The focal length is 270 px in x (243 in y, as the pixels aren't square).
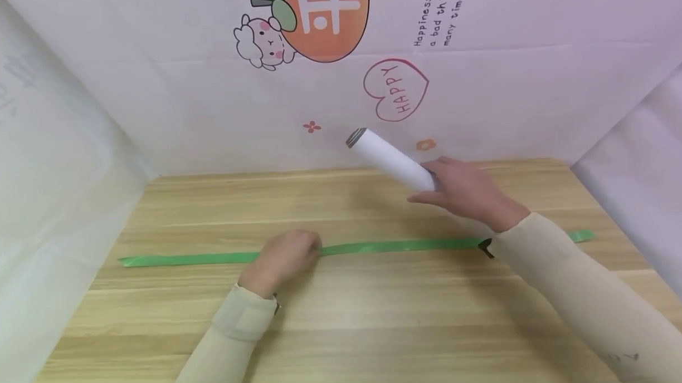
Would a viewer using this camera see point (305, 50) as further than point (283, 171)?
No

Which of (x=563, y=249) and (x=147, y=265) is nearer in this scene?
(x=563, y=249)

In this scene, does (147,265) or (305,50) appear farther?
(147,265)

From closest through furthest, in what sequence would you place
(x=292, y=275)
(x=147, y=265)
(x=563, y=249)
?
(x=563, y=249)
(x=292, y=275)
(x=147, y=265)

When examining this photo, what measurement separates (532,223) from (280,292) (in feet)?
1.254

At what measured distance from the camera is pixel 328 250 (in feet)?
1.587

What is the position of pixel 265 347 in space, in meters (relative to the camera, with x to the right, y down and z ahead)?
(-0.116, 0.268, 0.409)

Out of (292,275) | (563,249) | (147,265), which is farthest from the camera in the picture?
(147,265)

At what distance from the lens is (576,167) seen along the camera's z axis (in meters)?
0.644

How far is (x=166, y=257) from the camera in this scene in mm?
488

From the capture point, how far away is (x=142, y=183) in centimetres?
60.3

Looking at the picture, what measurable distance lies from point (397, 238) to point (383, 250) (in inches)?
2.35

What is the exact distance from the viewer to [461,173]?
0.373 m

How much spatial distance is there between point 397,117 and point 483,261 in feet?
1.097

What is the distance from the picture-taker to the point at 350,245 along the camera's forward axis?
49.1 centimetres

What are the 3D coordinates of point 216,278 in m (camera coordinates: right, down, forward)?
(-0.225, 0.175, 0.476)

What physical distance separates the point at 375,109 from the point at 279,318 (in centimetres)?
44.0

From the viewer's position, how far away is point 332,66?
1.541ft

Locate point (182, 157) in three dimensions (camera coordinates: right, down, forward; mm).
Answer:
(-368, -87, 604)

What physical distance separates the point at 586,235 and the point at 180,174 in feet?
2.763

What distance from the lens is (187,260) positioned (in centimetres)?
49.0

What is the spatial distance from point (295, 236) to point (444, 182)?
241mm

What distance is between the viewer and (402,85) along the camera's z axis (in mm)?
458
